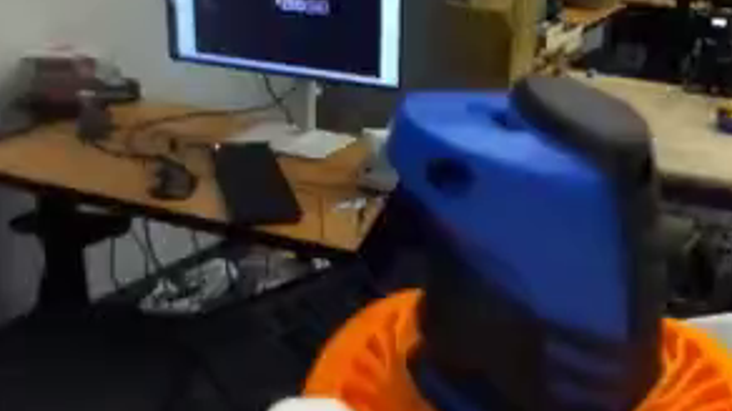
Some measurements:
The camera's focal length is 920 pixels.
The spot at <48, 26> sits 272.7 cm from the camera.
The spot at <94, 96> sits 240.6 cm from the camera.
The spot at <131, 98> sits 252.4 cm from the camera.
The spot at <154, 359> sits 187.8 cm from the camera.
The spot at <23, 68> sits 265.1 cm from the camera.
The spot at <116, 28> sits 295.3 cm from the camera.
